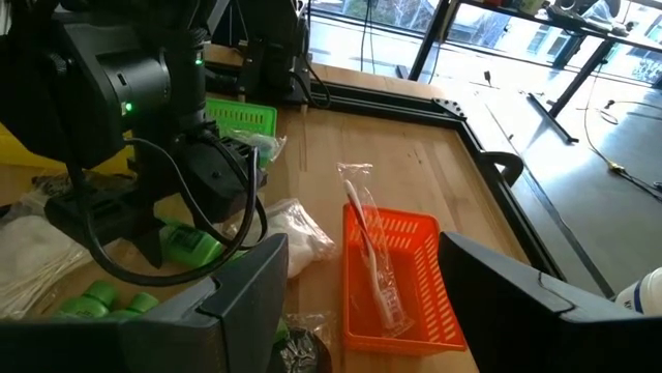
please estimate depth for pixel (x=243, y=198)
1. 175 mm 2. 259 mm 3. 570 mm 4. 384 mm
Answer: 2. 259 mm
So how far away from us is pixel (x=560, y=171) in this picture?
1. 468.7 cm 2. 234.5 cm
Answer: 2. 234.5 cm
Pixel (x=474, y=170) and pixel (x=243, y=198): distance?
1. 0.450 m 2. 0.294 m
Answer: 1. 0.450 m
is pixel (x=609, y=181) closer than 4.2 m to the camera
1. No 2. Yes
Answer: 2. Yes
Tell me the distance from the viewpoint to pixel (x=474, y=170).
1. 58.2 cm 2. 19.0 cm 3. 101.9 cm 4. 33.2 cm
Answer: 1. 58.2 cm
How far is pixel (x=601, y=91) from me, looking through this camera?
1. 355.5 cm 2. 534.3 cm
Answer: 1. 355.5 cm
